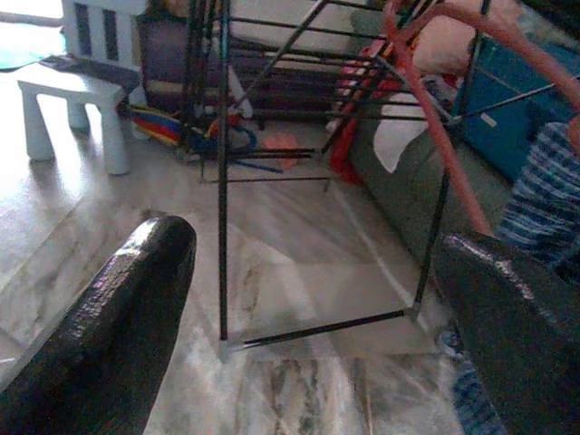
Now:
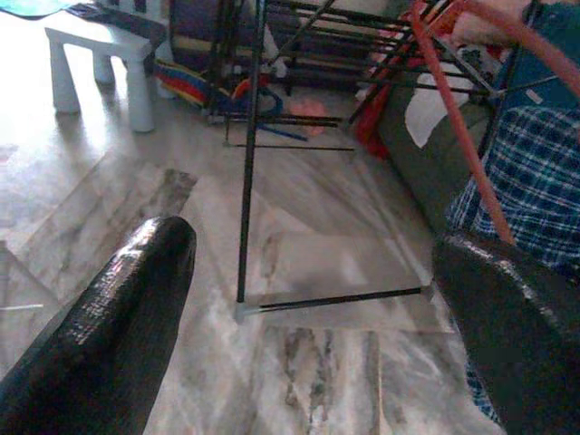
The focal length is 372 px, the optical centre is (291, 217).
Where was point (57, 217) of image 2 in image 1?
[31, 266]
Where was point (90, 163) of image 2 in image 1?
[65, 209]
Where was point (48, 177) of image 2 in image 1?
[22, 225]
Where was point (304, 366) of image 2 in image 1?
[292, 400]
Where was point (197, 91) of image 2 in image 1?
[171, 132]
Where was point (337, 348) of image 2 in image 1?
[324, 378]
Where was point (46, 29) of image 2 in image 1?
[19, 81]
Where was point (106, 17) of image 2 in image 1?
[79, 67]
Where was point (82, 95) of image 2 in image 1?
[56, 142]
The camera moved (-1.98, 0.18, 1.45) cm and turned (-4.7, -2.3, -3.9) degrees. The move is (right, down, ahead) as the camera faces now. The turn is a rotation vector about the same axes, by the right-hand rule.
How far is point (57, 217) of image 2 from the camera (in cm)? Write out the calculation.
Same point in image 1: (31, 266)
Lens distortion: small
Without the rotation = (31, 266) rotated by (4.7, 2.3, 3.9) degrees = (52, 218)
Parallax in x = 52 - 57 = -5 px, too small to triangulate
Estimated depth ~ 89.5 cm
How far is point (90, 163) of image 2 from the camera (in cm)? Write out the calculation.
Same point in image 1: (65, 209)
Lens distortion: small
Without the rotation = (65, 209) rotated by (4.7, 2.3, 3.9) degrees = (86, 164)
Parallax in x = 86 - 90 = -4 px, too small to triangulate
Estimated depth ~ 101.8 cm
